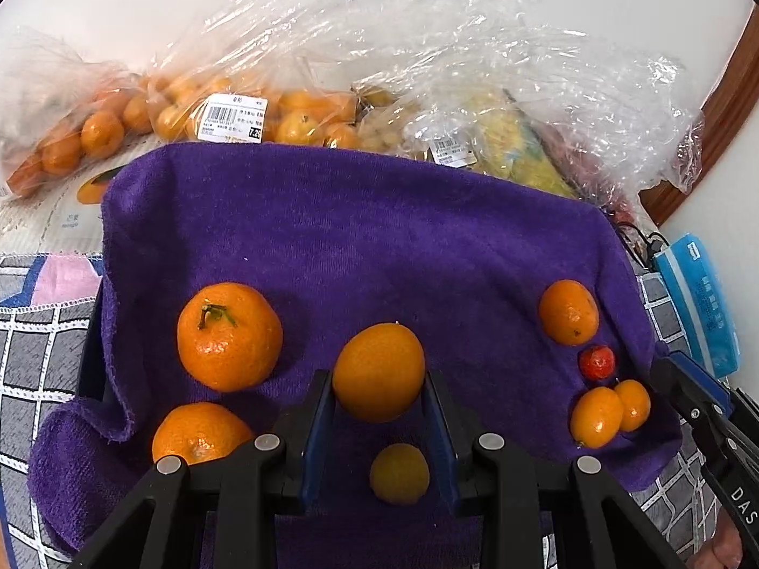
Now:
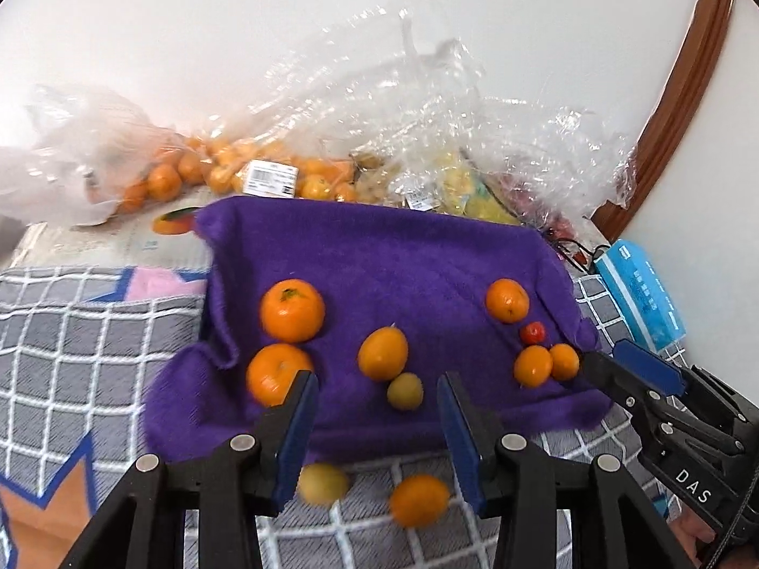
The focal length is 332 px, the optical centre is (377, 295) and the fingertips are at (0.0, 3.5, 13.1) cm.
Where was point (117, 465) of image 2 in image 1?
[28, 537]
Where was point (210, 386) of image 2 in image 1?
[96, 472]
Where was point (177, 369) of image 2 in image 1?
[52, 442]
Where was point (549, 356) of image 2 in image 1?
[619, 402]
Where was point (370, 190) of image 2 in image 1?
[377, 133]
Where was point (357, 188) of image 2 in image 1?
[359, 132]
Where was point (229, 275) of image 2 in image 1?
[133, 274]
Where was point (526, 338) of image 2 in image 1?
[589, 370]
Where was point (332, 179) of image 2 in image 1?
[321, 116]
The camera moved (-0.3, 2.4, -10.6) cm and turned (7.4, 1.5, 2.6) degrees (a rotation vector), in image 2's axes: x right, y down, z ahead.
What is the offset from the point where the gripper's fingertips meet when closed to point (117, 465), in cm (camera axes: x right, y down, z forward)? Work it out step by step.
Same point in image 1: (28, 537)
Lens distortion: too large to triangulate
Depth by eye ~ 13.5 cm
Right of the camera ~ -15.9 cm
Down from the camera ~ 10.4 cm
From the fingertips = (right, down, depth) - fingertips = (-15.9, 10.4, 13.5) - (0.0, 3.5, 13.1) = (-15.9, 6.9, 0.4) cm
Between the fingers? no
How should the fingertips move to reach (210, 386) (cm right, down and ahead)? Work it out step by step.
Same point in image 1: (96, 472)
Lens distortion: too large to triangulate
Depth by eye ~ 16.6 cm
Right of the camera ~ -9.5 cm
Down from the camera ~ 5.2 cm
From the fingertips = (right, down, depth) - fingertips = (-9.5, 5.2, 16.6) - (0.0, 3.5, 13.1) = (-9.5, 1.7, 3.5) cm
Between the fingers? no
